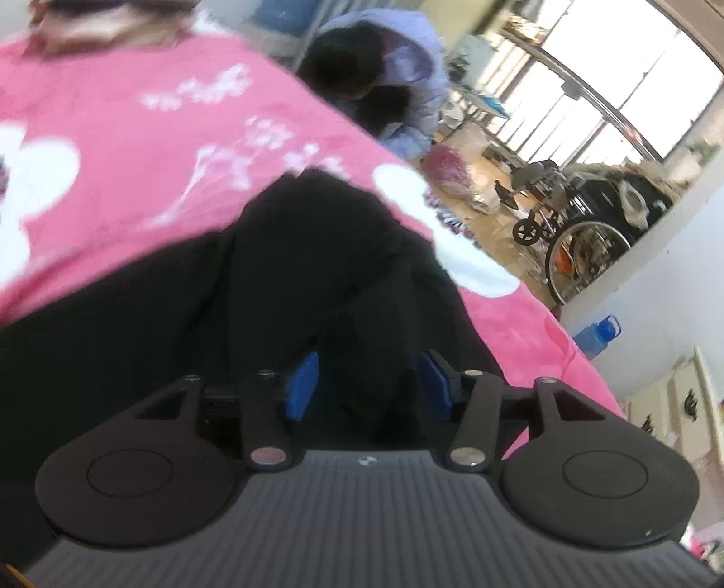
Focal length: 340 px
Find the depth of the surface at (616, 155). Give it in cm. 200
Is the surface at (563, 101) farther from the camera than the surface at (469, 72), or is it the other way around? surface at (563, 101)
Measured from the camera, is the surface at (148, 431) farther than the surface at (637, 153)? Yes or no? No.
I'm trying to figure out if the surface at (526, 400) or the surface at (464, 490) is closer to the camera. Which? surface at (464, 490)
